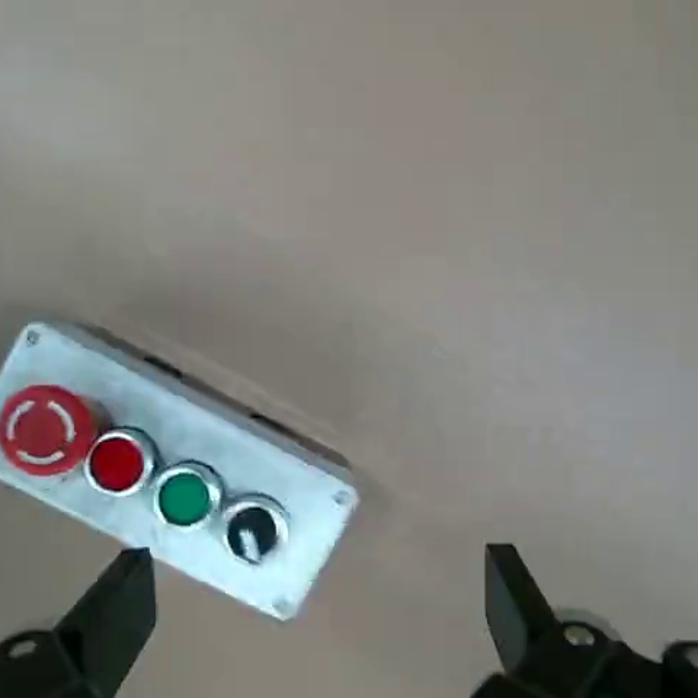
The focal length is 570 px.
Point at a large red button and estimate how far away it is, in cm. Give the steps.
Position in the image: (48, 428)
Edges: (3, 406), (85, 453)
Apparent span = √((85 − 3)² + (453 − 406)²) = 95 px
Real span ≈ 3.9 cm
Depth = focal length × real span / apparent span = 570 × 3.9 / 95 = 23.4 cm
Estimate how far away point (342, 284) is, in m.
0.33
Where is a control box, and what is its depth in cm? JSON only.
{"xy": [89, 425], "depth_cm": 24.0}
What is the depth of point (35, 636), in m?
0.10
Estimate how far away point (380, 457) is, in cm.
32.8
